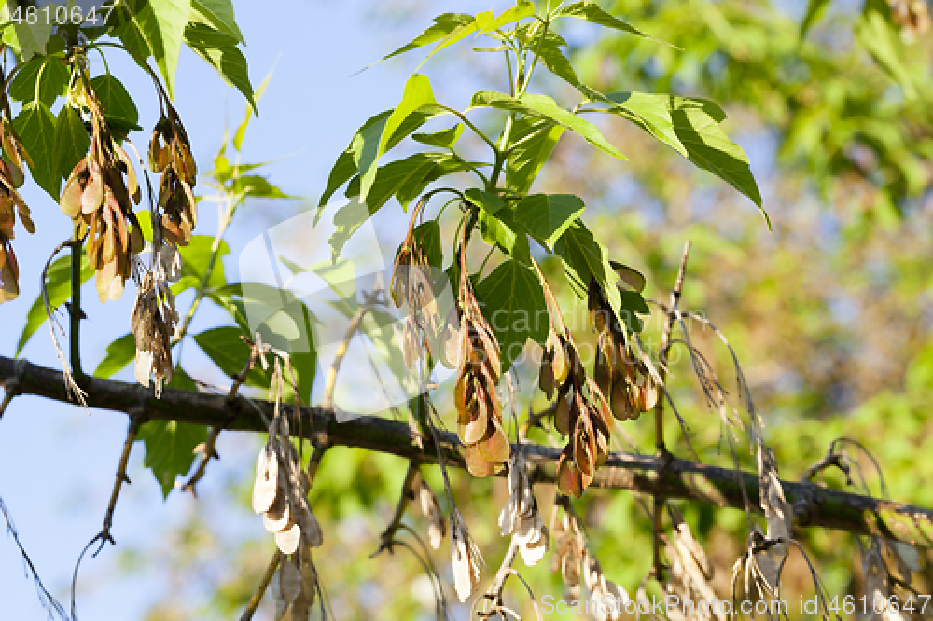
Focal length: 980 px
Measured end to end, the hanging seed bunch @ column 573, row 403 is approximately 14.3 cm.
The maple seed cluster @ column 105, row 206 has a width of 4.6 cm.
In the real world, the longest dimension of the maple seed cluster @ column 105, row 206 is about 12.8 cm.
